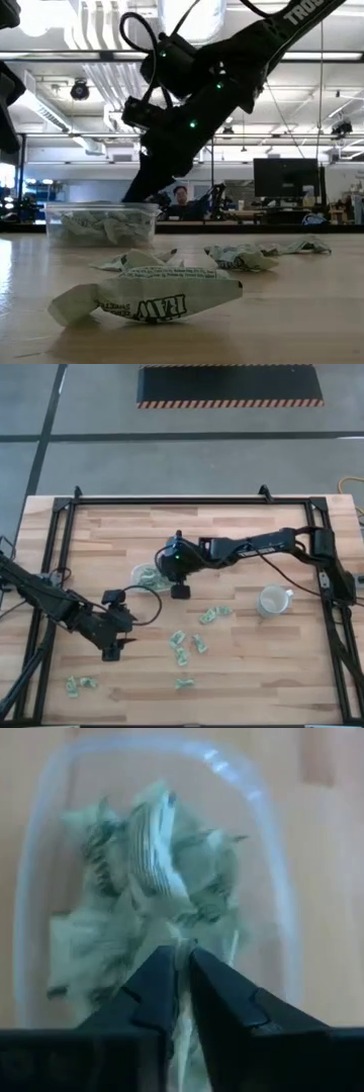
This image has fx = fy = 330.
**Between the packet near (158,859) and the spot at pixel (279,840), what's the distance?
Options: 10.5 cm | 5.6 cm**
10.5 cm

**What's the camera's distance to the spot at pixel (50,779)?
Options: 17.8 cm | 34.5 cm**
17.8 cm

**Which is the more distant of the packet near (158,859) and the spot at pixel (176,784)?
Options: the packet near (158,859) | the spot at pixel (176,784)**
the spot at pixel (176,784)

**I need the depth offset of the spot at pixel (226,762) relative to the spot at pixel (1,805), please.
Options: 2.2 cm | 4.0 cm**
4.0 cm

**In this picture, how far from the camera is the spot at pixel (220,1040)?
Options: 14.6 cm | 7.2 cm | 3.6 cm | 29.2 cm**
7.2 cm

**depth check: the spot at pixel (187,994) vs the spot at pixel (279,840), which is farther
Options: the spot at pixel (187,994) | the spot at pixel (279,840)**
the spot at pixel (279,840)

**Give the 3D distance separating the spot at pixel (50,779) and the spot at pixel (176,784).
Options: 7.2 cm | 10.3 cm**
7.2 cm

